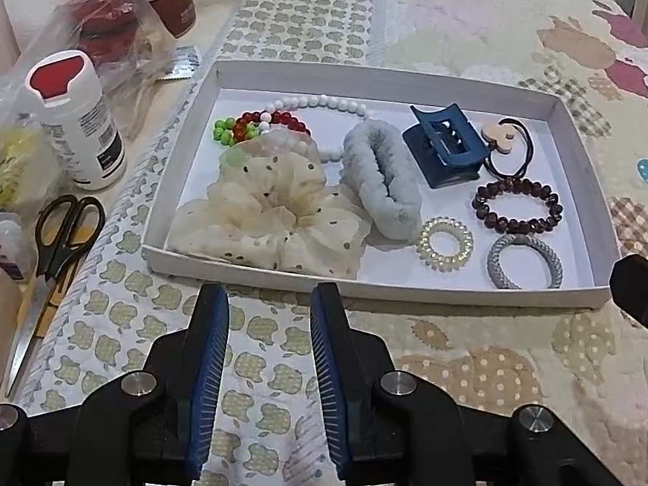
### For a person standing where the camera is and facing the same way, which hand, left or right, is nearer to the white tray at pixel [580, 193]?
right

### From this camera angle, which side of the grey-blue scrunchie at pixel [381, 174] should you search to find the cream scrunchie at pixel [272, 222]: right or left?
left

### Of the grey-blue scrunchie at pixel [381, 174] and the cream scrunchie at pixel [272, 222], how many sit further left in the photo than the cream scrunchie at pixel [272, 222]: none or one?
none

